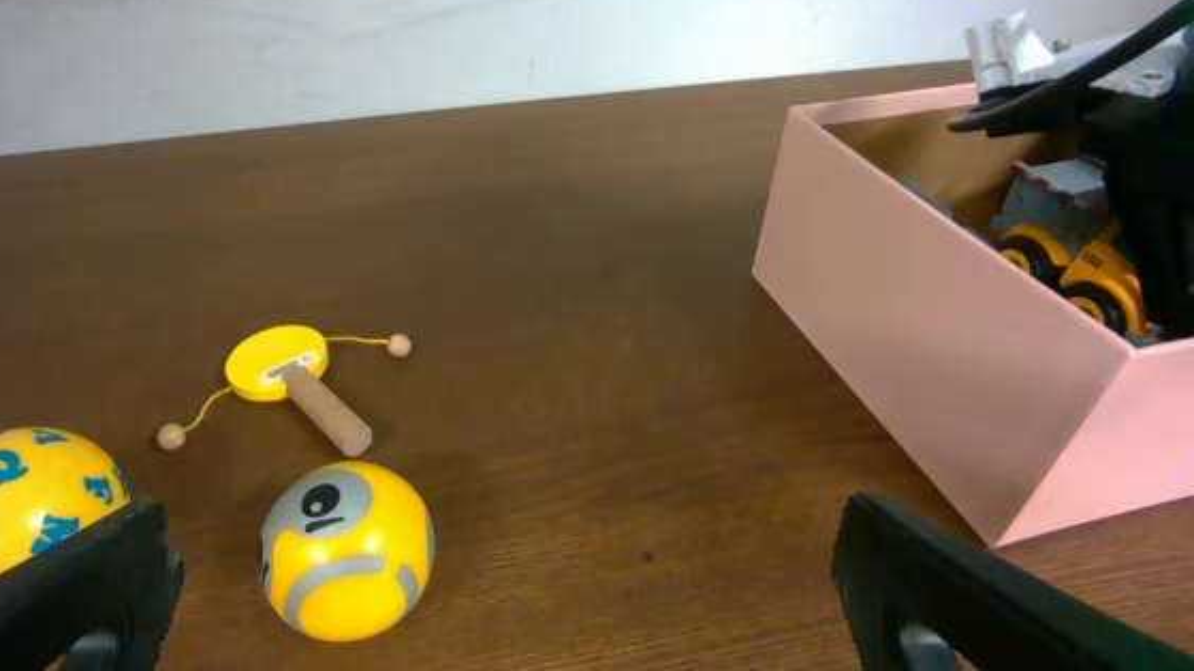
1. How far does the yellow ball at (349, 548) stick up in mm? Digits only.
58
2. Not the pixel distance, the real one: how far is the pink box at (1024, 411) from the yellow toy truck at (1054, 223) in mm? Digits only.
159
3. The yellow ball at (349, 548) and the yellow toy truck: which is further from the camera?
yellow toy truck
